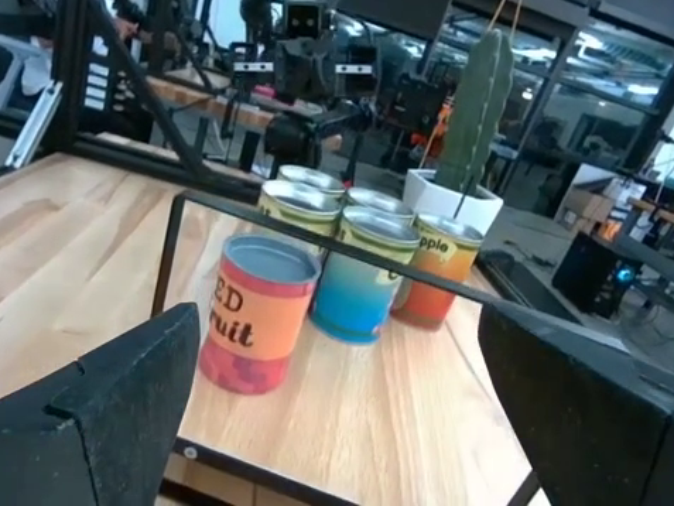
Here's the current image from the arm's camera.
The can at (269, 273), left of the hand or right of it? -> Hmm, left.
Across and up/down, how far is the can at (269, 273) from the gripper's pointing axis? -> Shift 3.2 centimetres left and 4.9 centimetres down.
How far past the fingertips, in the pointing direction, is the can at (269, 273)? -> That'd be 14.5 centimetres.
